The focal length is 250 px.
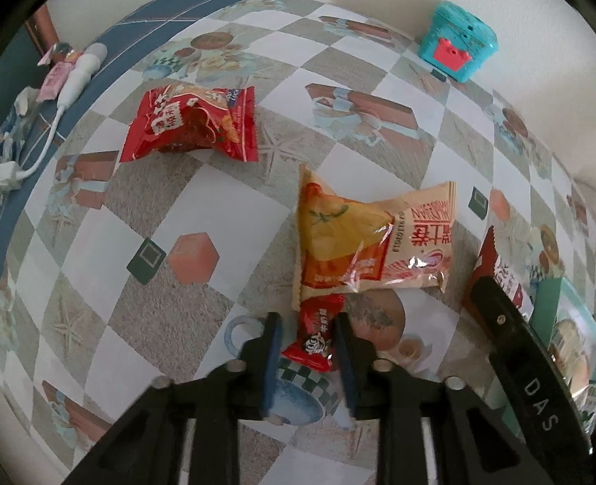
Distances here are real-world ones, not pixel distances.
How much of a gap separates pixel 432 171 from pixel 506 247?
94mm

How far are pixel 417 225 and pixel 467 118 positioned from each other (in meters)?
0.190

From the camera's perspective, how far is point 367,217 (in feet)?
0.329

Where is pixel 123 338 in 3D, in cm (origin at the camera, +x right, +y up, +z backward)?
(-10.7, -5.7, -11.4)

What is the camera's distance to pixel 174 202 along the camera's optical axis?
138 millimetres

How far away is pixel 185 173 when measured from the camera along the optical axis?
14.3 centimetres

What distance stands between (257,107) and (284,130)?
0.103 feet

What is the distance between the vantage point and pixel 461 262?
143mm

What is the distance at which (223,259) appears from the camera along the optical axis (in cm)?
13.2

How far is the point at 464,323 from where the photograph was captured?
13.2 centimetres

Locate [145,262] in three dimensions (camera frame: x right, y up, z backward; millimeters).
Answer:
(-92, -11, -127)

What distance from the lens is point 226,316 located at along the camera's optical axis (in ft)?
0.407

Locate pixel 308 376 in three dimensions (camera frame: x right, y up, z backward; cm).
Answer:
(0.5, -7.2, -11.9)

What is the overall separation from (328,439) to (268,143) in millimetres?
189

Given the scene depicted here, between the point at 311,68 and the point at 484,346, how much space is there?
0.878ft

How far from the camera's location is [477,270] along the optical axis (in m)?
0.126

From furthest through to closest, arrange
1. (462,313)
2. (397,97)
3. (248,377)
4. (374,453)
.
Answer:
(397,97)
(462,313)
(374,453)
(248,377)

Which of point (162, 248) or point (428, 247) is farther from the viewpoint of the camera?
point (162, 248)

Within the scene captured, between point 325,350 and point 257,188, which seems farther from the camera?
point 257,188

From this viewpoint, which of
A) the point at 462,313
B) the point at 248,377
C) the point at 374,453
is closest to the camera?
the point at 248,377

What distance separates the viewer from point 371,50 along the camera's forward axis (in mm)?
199

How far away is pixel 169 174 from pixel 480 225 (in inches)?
9.01
